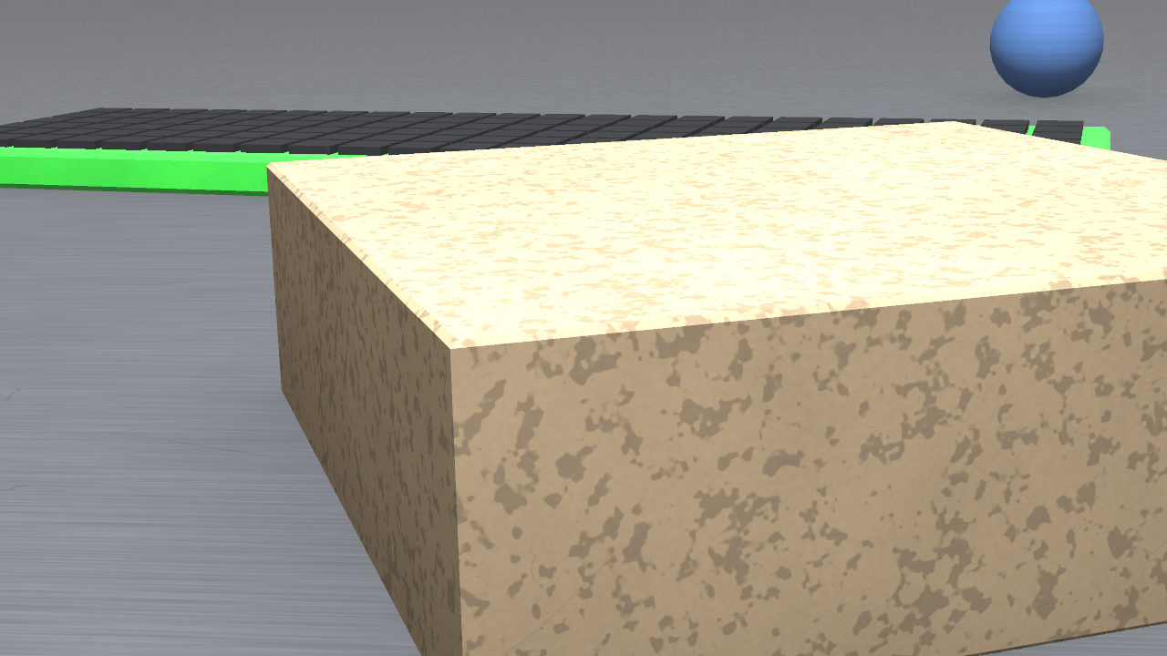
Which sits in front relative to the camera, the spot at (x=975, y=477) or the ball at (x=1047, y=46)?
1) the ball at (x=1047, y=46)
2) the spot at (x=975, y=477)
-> 2
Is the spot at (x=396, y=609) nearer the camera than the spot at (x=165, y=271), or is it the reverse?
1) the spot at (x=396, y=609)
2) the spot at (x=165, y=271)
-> 1
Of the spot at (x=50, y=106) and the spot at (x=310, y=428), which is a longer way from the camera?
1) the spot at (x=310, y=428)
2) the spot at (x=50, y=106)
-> 2
